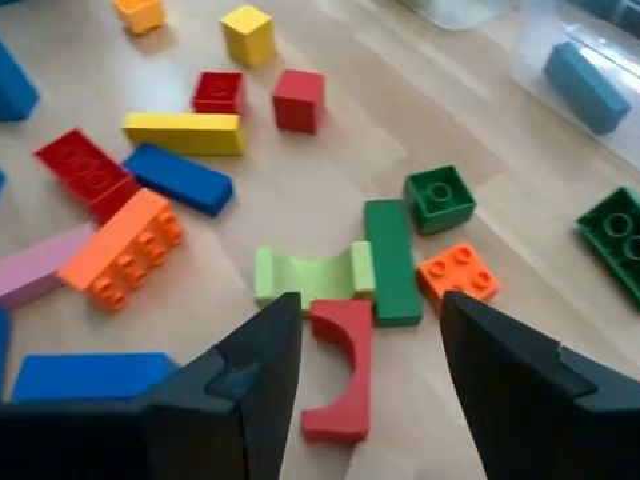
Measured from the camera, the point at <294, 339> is 8.7 centimeters away.
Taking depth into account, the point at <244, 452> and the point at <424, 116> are 29.5 centimeters apart.
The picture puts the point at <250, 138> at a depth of 31.3 centimeters.
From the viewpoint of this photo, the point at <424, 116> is 31.6 centimeters away.
